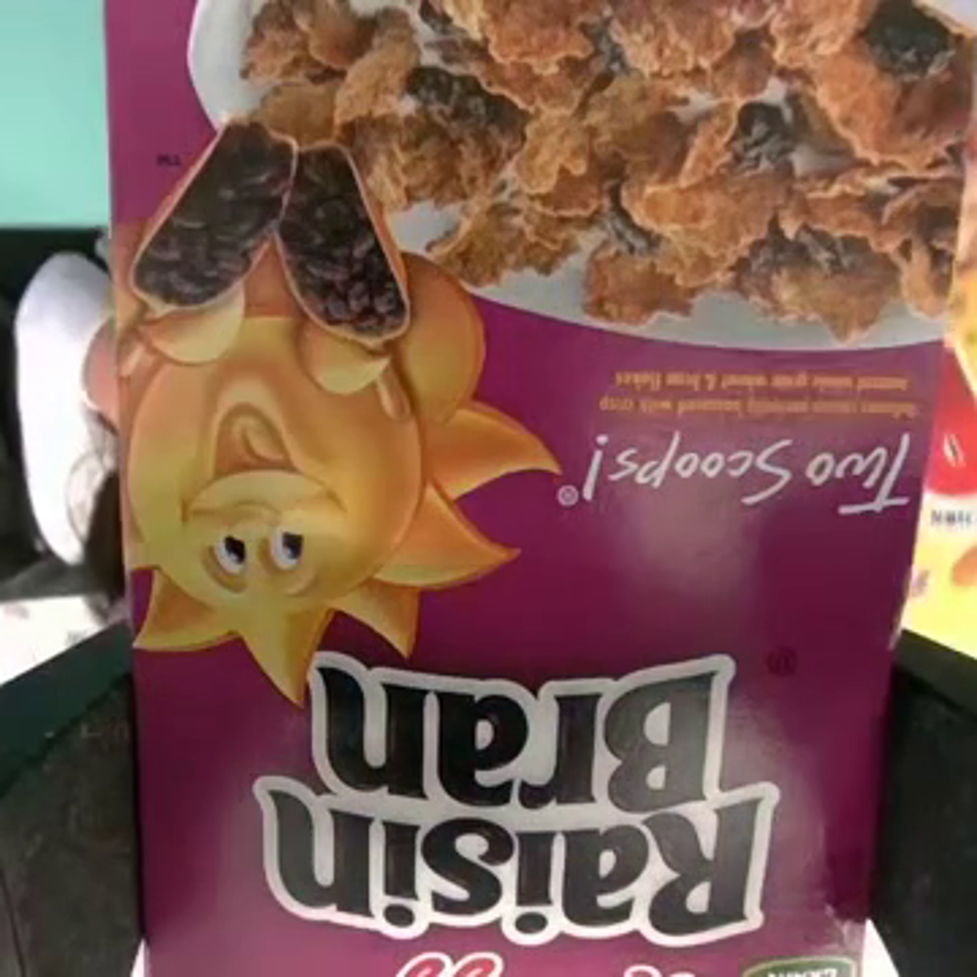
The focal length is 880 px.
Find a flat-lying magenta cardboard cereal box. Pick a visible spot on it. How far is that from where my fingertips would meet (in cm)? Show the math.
Where the fingertips would meet: pixel (512, 642), depth ≈ 10.9 cm
Flat-lying magenta cardboard cereal box: pixel (533, 234), depth ≈ 7.0 cm
Forward = object depth − fingertip depth = 7.0 − 10.9 = -3.9 cm
Right of the fingertips ≈ -0.2 cm
Down from the fingertips ≈ -3.9 cm
Distance = √(forward² + right² + down²) = √((-3.9)² + (-0.2)² + (-3.9)²) = 5.5 cm
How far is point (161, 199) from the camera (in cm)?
7.0
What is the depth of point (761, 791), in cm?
8.0
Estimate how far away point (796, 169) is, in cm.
7.0
